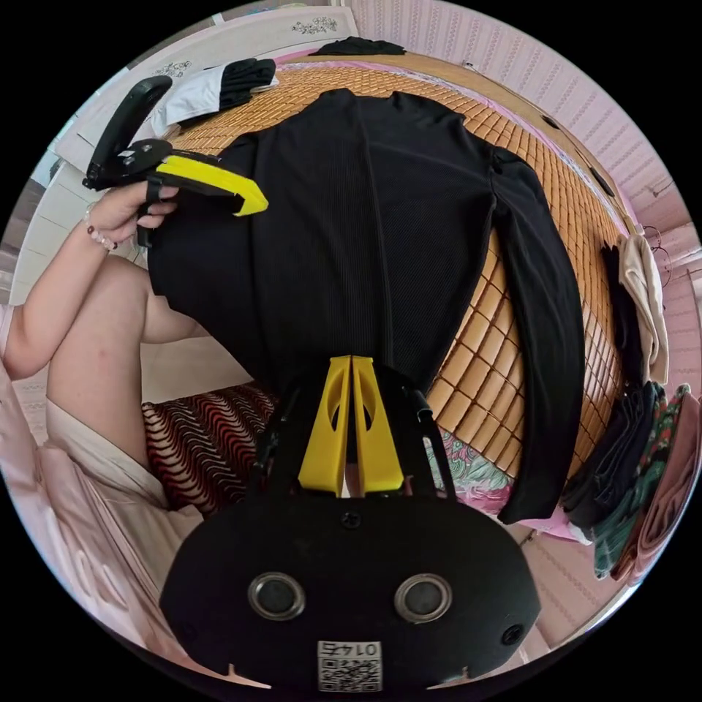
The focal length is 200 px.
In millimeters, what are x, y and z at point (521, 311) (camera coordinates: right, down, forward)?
(235, -61, 223)

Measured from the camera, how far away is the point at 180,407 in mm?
339

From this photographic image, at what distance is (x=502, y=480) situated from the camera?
0.734 feet

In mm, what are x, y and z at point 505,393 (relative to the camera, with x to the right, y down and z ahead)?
(207, 50, 229)

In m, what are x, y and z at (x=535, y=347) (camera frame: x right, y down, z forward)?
(0.258, -0.012, 0.219)

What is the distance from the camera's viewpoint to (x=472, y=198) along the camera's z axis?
22.7 cm

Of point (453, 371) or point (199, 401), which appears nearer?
point (453, 371)

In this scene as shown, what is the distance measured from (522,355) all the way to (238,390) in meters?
0.661

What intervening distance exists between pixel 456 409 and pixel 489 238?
0.253 m

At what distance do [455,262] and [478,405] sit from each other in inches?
7.36

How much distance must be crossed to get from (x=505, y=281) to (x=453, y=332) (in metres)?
0.127

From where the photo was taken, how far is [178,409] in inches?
12.94

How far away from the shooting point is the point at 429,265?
0.227 meters

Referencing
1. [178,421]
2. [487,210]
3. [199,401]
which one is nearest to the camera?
[487,210]

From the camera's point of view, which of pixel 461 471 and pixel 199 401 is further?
pixel 199 401

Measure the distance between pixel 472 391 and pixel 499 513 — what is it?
234 mm

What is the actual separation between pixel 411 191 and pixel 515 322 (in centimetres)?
23.6

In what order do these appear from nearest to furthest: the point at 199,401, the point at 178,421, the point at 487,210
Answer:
the point at 487,210
the point at 178,421
the point at 199,401

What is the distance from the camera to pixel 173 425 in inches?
11.34

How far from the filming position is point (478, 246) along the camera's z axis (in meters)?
0.223

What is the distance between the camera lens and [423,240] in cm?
22.8

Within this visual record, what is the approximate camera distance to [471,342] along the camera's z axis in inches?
9.22

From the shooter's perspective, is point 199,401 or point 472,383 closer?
point 472,383
